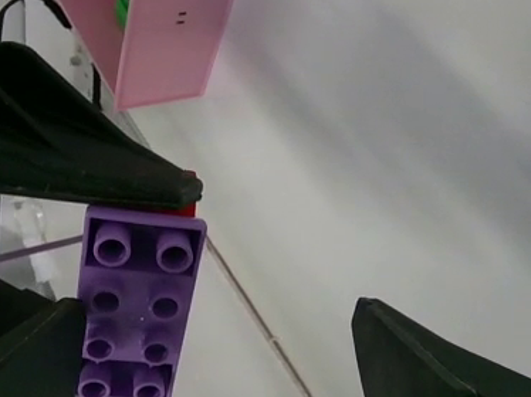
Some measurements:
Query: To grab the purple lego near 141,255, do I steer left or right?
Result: That's left.
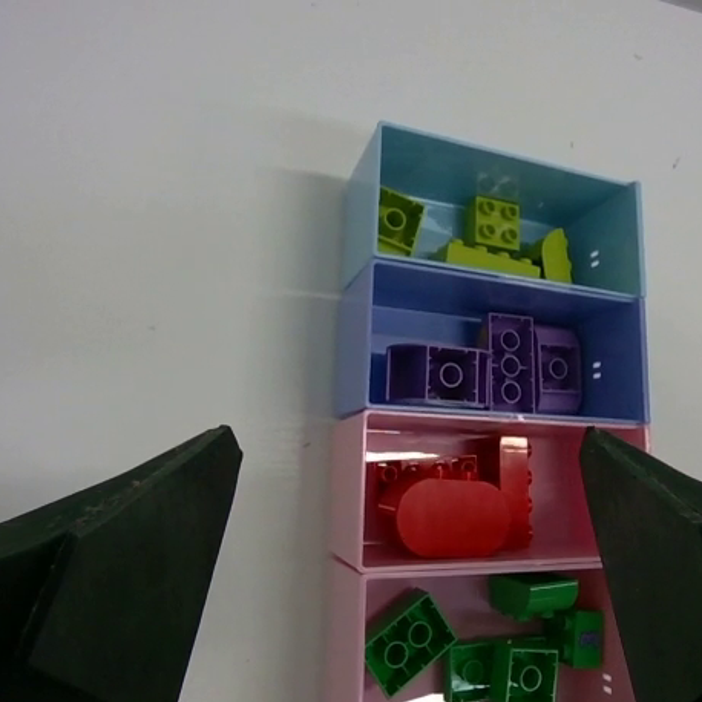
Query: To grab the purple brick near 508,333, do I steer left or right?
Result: That's right.
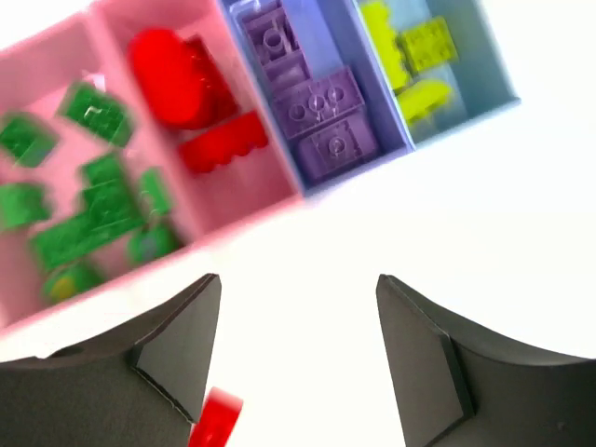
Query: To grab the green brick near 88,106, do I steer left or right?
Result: That's left.
